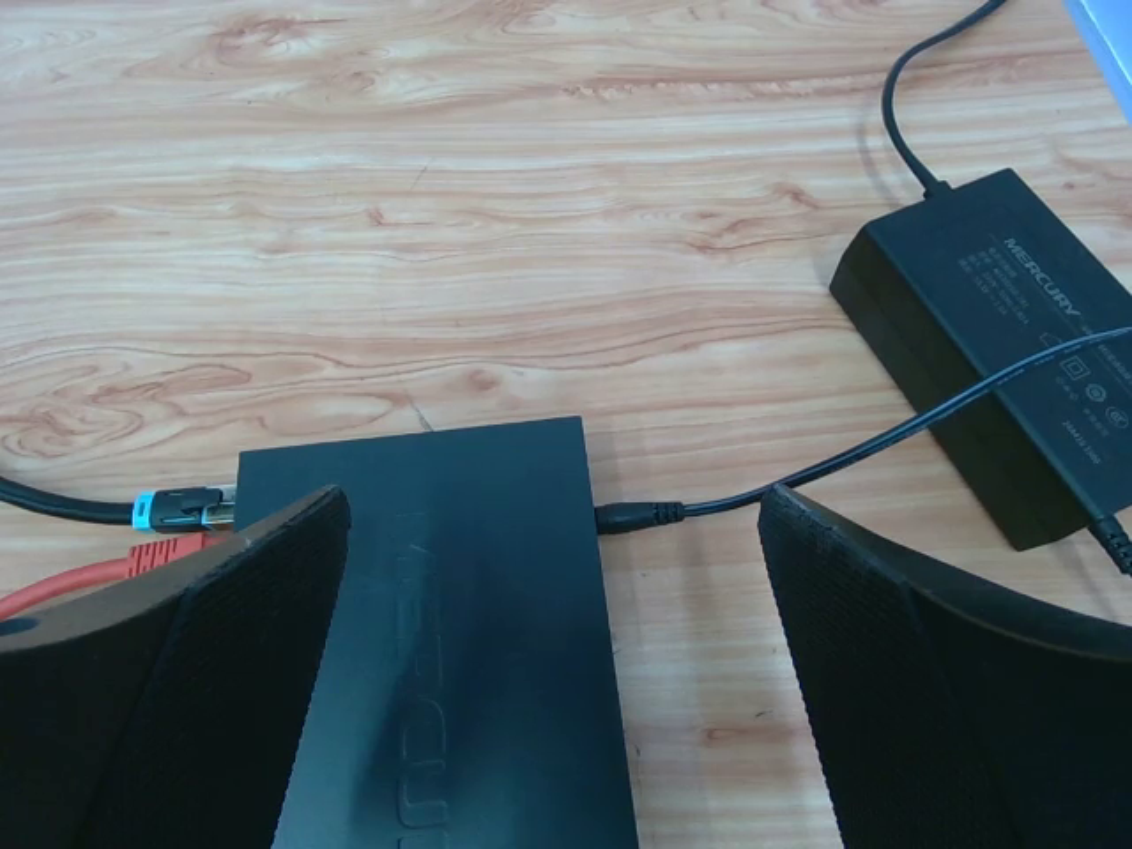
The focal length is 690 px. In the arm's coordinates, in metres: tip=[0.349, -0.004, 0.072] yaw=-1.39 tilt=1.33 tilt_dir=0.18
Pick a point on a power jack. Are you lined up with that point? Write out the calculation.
Power jack: pixel (637, 515)
Where the gripper would land, going straight down: (557, 557)
Error right in the image ≈ 0.022 m
Error up in the image ≈ 0.014 m
Image right, in the arm's axes = (cos(yaw), sin(yaw)) = (cos(-1.39), sin(-1.39)) = (0.180, -0.984)
Image up, in the arm's axes = (-sin(yaw), cos(yaw)) = (0.984, 0.180)
Move = error right × image right + error up × image up = 0.022 × (0.180, -0.984) + 0.014 × (0.984, 0.180) = (0.018, -0.019) m
Target = tip + move = (0.349, -0.004) + (0.018, -0.019) = (0.367, -0.023) m
Distance to move = √(0.018² + (-0.019)²) = 0.026 m
Lined up (within 0.02 m)? 0.026 ≥ 0.02, so no
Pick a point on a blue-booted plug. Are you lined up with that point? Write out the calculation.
Blue-booted plug: pixel (177, 510)
Where the gripper would land, going straight down: (557, 557)
Error right in the image ≈ -0.110 m
Error up in the image ≈ 0.017 m
Image right, in the arm's axes = (cos(yaw), sin(yaw)) = (cos(-1.39), sin(-1.39)) = (0.180, -0.984)
Image up, in the arm's axes = (-sin(yaw), cos(yaw)) = (0.984, 0.180)
Move = error right × image right + error up × image up = -0.110 × (0.180, -0.984) + 0.017 × (0.984, 0.180) = (-0.003, 0.111) m
Target = tip + move = (0.349, -0.004) + (-0.003, 0.111) = (0.346, 0.107) m
Distance to move = √((-0.003)² + 0.111²) = 0.111 m
Lined up (within 0.02 m)? 0.111 ≥ 0.02, so no
